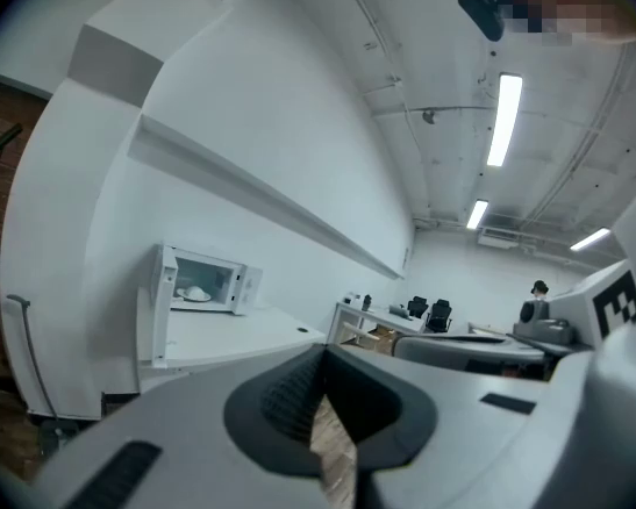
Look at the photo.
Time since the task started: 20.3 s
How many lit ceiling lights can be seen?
Three lights
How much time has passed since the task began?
20.3 seconds
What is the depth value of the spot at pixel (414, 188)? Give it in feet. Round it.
10 feet
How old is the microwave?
Can't tell from the photo
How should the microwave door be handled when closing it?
Push the door gently toward the microwave until it latches, keeping the gripper clear of the hinge.
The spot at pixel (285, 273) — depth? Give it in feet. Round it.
4 feet
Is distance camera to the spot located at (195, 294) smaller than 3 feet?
yep
